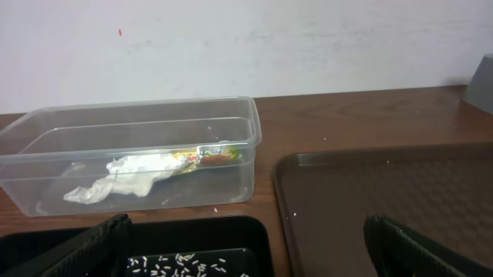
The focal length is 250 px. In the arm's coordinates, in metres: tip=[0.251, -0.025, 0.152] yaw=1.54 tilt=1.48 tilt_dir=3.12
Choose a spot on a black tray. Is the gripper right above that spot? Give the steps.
Black tray: pixel (228, 238)
Where the gripper would land: below the picture
Gap right in the picture ≈ -0.022 m
Gap up in the picture ≈ 0.105 m
Picture right, in the arm's axes = (cos(yaw), sin(yaw)) = (cos(1.54), sin(1.54)) = (0.031, 1.000)
Picture up, in the arm's axes = (-sin(yaw), cos(yaw)) = (-1.000, 0.031)
Move = gap right · picture right + gap up · picture up = -0.022 · (0.031, 1.000) + 0.105 · (-1.000, 0.031) = (-0.106, -0.019) m
New position = tip + move = (0.251, -0.025) + (-0.106, -0.019) = (0.145, -0.044) m
Distance to move = √((-0.106)² + (-0.019)²) = 0.108 m
Lined up (within 0.02 m)? 0.108 ≥ 0.02, so no
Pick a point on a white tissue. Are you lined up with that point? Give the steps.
White tissue: pixel (135, 170)
Where the gripper would land: below the picture
Gap right in the picture ≈ -0.125 m
Gap up in the picture ≈ 0.151 m
Picture right, in the arm's axes = (cos(yaw), sin(yaw)) = (cos(1.54), sin(1.54)) = (0.031, 1.000)
Picture up, in the arm's axes = (-sin(yaw), cos(yaw)) = (-1.000, 0.031)
Move = gap right · picture right + gap up · picture up = -0.125 · (0.031, 1.000) + 0.151 · (-1.000, 0.031) = (-0.155, -0.120) m
New position = tip + move = (0.251, -0.025) + (-0.155, -0.120) = (0.096, -0.145) m
Distance to move = √((-0.155)² + (-0.120)²) = 0.196 m
Lined up (within 0.02 m)? 0.196 ≥ 0.02, so no
